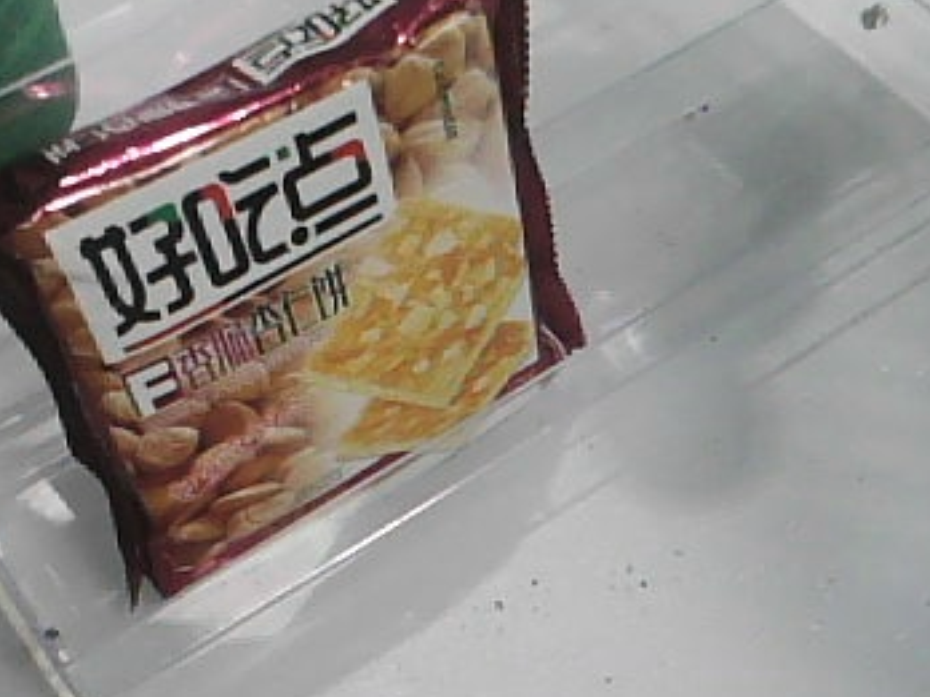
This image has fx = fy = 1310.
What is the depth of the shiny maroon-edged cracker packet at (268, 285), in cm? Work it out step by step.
Actual size ~ 13.4 cm
Edges: (54, 397), (531, 150)
Size in pixels = sqrt((531 - 54)**2 + (397 - 150)**2) = 537 px
Distance = focal length * actual size / size in pixels = 1310 * 13.4 / 537 = 32.7 cm
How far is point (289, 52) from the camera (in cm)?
29.6
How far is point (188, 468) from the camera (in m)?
0.321
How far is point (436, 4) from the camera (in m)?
0.298
